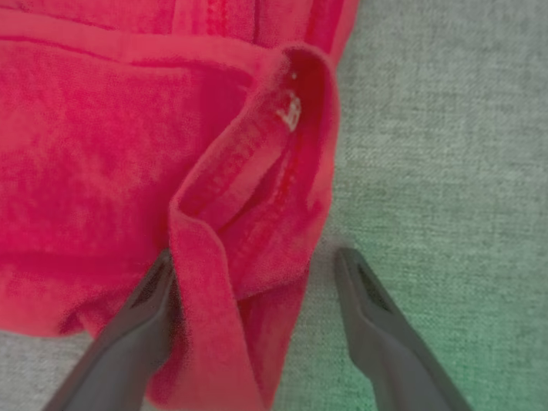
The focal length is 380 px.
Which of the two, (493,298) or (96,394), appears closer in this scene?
(96,394)

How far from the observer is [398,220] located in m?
0.099

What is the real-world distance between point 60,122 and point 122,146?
0.059 ft

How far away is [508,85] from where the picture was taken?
0.331ft

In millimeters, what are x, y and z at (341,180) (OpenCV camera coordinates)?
(17, -7, 100)

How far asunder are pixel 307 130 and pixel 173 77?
36 millimetres

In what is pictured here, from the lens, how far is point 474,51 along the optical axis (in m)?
0.102

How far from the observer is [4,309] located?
0.307ft

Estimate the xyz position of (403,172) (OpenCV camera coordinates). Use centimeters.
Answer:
(3.3, -0.9, 9.9)

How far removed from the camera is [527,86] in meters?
0.101

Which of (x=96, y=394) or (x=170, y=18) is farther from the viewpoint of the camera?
(x=170, y=18)

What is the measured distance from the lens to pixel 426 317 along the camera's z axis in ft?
0.320

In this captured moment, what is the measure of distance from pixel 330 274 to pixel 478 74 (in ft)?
0.210

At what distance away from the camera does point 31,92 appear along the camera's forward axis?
0.097 m

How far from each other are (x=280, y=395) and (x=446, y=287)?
51mm

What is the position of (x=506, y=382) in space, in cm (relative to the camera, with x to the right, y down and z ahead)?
(5.8, 4.4, 9.6)

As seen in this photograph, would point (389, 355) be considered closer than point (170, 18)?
Yes

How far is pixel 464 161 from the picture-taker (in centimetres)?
9.9

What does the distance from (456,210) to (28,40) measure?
0.119 metres

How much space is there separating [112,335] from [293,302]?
44mm

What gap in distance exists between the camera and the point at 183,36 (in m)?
0.095
